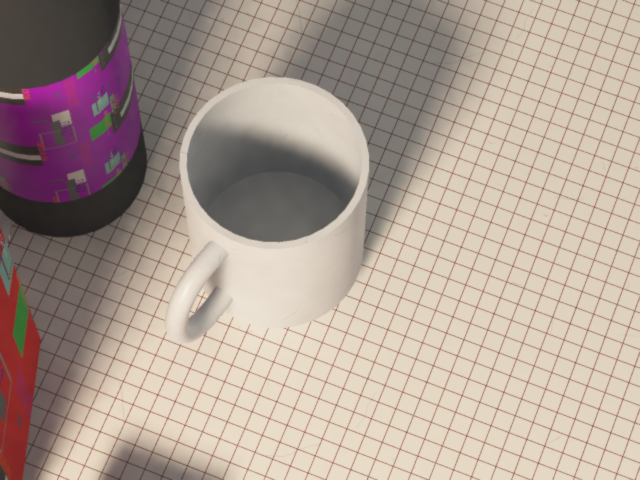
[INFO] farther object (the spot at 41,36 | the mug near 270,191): the mug near 270,191
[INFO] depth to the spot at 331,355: 90.6 centimeters
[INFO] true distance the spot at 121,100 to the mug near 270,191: 11.2 centimeters
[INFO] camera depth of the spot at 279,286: 86.4 centimeters
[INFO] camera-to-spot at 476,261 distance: 92.5 centimeters
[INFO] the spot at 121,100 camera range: 84.6 centimeters
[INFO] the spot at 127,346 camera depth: 90.7 centimeters
